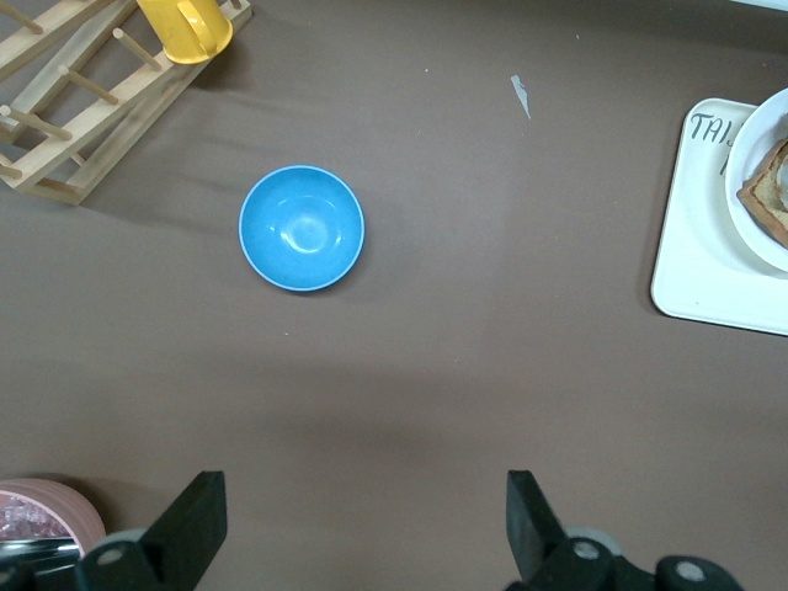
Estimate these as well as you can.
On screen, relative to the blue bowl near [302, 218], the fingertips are lower.
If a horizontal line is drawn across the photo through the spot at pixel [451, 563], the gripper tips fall above it.
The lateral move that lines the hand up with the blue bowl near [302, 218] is 4.0 inches to the left.
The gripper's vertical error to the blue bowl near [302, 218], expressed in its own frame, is 4.8 inches up.
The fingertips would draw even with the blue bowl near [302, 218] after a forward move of 15.8 inches.
